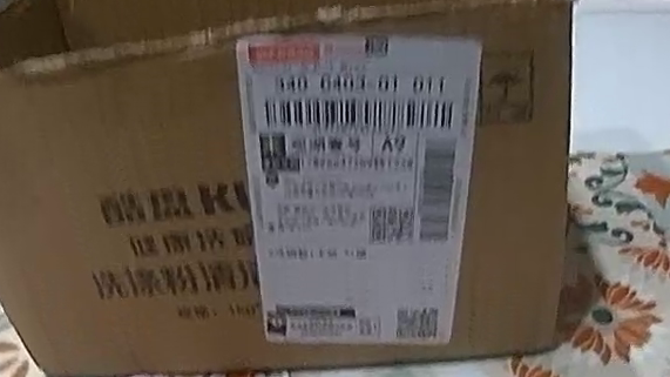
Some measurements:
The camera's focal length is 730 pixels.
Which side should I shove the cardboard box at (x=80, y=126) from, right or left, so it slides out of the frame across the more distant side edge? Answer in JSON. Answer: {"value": "left"}
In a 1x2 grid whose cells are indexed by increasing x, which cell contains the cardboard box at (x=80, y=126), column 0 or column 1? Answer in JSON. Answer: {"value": "column 0"}
